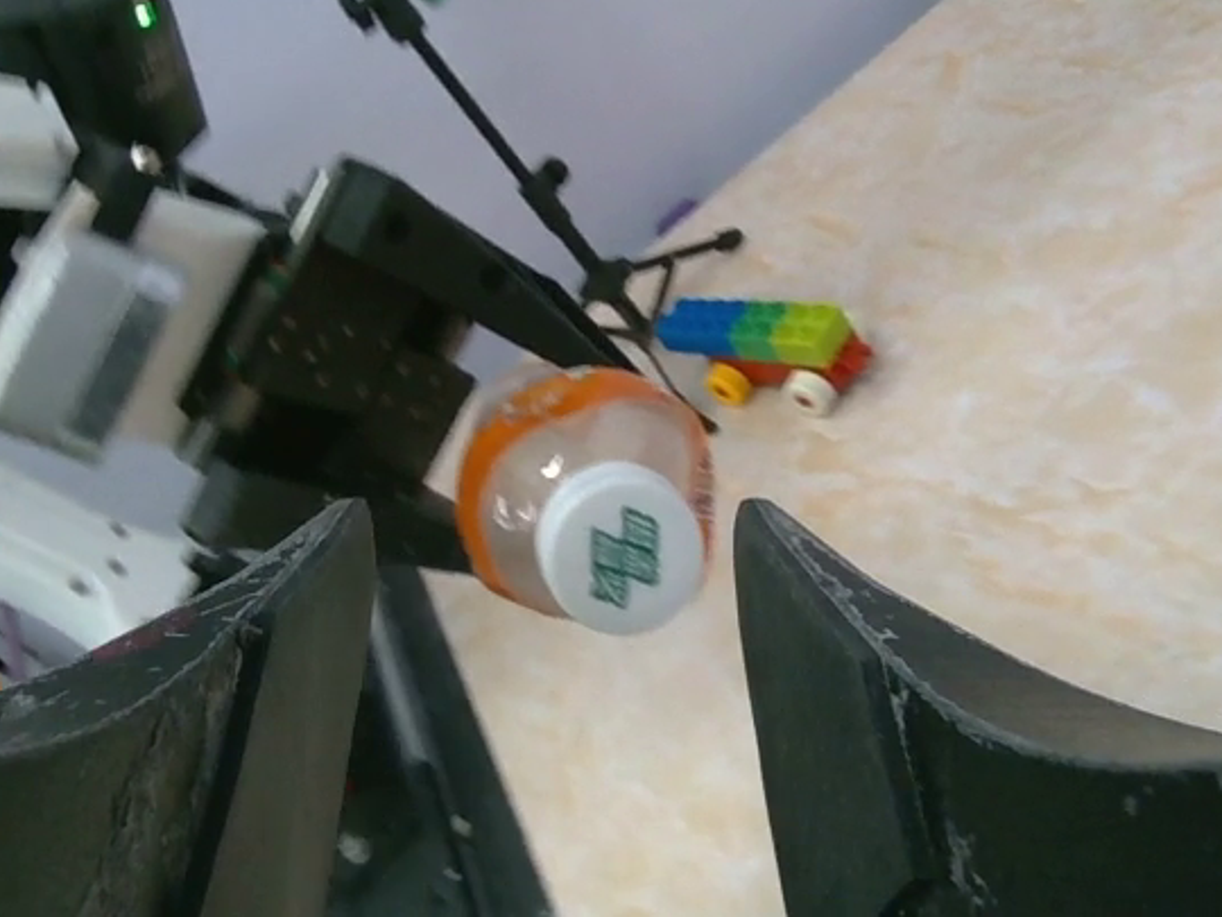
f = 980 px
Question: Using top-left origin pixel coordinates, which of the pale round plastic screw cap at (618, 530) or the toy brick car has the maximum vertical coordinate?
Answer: The pale round plastic screw cap

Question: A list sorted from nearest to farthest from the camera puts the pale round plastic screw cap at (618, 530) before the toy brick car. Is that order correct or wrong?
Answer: Correct

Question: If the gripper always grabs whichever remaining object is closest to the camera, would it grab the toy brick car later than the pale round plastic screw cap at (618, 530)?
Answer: Yes

